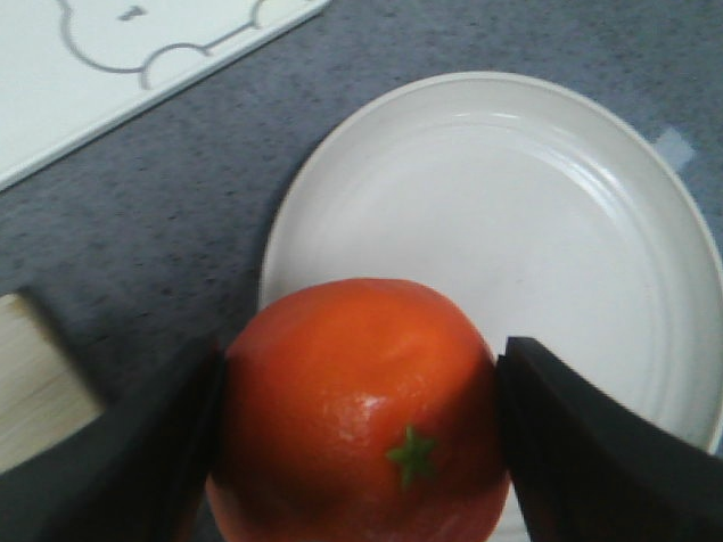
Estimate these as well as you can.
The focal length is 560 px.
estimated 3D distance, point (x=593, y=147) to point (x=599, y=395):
198 millimeters
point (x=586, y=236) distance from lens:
259 millimeters
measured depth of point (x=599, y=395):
89 millimeters
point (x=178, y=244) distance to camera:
220 millimeters
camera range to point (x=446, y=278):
241 millimeters
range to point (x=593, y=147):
257 millimeters
